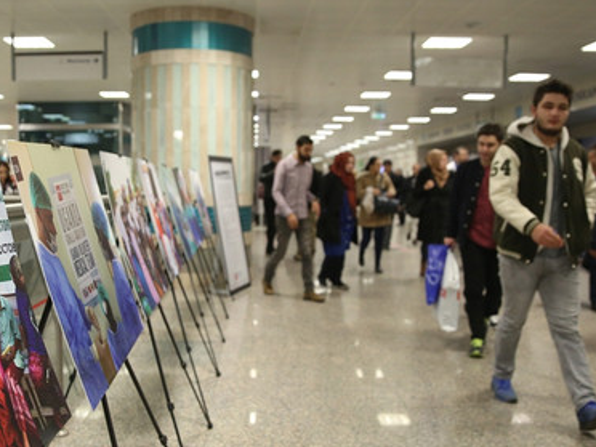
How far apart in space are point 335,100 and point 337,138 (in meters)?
11.0

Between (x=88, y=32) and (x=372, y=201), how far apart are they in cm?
519

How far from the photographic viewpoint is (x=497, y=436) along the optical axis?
291 centimetres

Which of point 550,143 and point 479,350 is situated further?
point 479,350

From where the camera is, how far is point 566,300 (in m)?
3.04

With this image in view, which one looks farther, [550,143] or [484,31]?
[484,31]

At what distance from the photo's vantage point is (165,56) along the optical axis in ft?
25.8

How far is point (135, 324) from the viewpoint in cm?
204

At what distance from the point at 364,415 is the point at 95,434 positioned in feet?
4.55

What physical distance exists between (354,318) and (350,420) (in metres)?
2.42

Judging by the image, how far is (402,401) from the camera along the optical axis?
334 cm

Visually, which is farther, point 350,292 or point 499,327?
point 350,292

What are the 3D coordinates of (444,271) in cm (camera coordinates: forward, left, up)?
(456, -111, -37)

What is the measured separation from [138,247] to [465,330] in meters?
3.44

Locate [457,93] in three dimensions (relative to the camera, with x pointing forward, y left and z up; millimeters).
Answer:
(15442, -4020, 3284)

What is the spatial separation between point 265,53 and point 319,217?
17.7 ft

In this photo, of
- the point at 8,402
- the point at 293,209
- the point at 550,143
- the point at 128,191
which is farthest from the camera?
the point at 293,209

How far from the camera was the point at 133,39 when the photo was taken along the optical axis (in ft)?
26.9

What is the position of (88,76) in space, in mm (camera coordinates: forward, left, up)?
(8914, 3231, 2272)

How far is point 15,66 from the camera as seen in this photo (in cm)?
895

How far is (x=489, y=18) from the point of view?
852cm

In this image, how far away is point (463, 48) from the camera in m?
10.4

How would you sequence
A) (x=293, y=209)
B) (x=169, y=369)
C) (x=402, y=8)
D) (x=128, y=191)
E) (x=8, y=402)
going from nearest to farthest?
1. (x=8, y=402)
2. (x=128, y=191)
3. (x=169, y=369)
4. (x=293, y=209)
5. (x=402, y=8)
